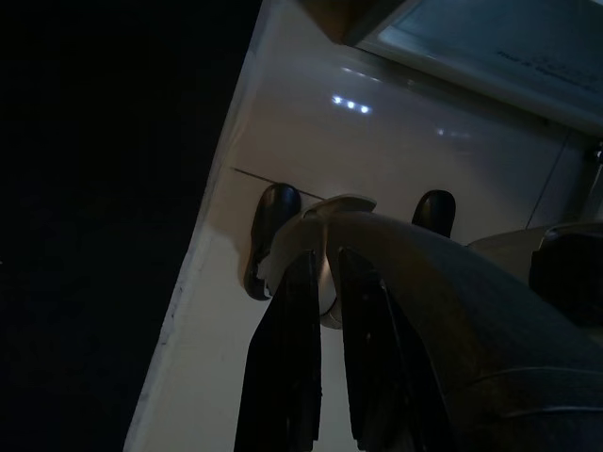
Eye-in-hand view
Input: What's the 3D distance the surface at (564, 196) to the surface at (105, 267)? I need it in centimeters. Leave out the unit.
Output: 79.3
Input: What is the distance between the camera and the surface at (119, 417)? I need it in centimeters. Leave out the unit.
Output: 63.8
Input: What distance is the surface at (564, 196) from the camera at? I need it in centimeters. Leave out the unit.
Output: 69.9
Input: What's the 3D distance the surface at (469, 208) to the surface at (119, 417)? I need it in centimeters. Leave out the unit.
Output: 69.4
